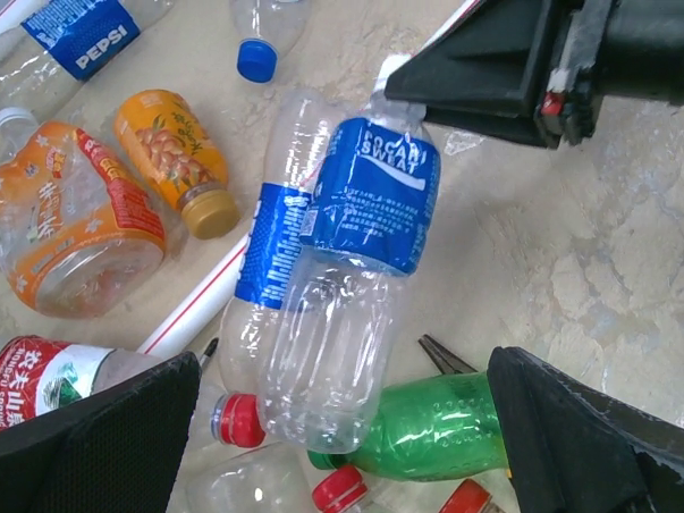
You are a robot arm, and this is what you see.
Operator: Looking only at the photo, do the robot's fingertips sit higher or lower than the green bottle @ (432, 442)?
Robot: higher
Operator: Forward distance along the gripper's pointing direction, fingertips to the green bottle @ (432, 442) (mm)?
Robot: roughly 34 mm
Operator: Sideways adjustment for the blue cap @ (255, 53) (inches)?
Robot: 3 in to the left
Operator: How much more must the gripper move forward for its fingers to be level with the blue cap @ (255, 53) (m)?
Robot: roughly 0.30 m
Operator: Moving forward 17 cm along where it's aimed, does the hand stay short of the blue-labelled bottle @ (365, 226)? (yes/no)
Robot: no
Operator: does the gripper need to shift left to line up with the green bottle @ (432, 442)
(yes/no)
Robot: no
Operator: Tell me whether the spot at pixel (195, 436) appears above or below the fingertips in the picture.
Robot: below
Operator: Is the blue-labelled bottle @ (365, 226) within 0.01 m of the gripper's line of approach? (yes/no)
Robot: no
